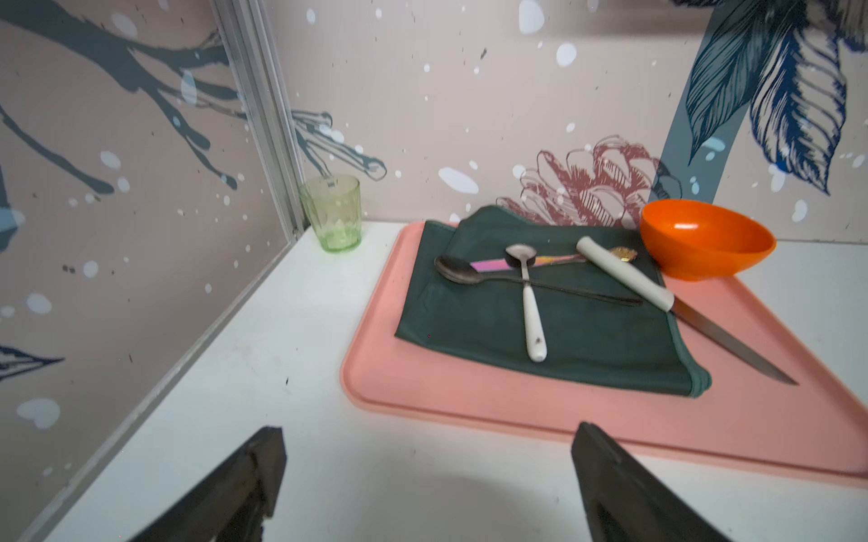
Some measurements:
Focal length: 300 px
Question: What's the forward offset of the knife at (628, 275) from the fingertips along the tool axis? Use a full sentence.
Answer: The fingertips would draw level with the knife at (628, 275) after a forward move of 0.219 m.

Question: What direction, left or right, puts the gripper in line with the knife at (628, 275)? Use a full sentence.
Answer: The lateral correction needed for the knife at (628, 275) is to the right.

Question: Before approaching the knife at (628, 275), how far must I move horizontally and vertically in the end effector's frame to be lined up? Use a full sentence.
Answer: In the gripper's own frame, pointing the fingers straight at the knife at (628, 275) calls for a shift of 0.211 m right and 0.067 m down.

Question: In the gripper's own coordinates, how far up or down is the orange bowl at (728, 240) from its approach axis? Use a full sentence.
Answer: The gripper's vertical error to the orange bowl at (728, 240), expressed in its own frame, is 0.040 m down.

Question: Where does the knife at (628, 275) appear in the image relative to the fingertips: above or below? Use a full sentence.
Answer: The knife at (628, 275) appears above the fingertips in the image.

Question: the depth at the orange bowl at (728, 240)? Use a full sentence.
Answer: Judging by eye, the orange bowl is 0.333 m from the camera.

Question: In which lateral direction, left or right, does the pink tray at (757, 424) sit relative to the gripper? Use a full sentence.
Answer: For alignment with the pink tray, the direction of travel is right.

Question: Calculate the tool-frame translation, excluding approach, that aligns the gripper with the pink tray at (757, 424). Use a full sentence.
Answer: The sideways and vertical offset from the gripper's axis to the pink tray at (757, 424) is 0.234 m right and 0.104 m down.

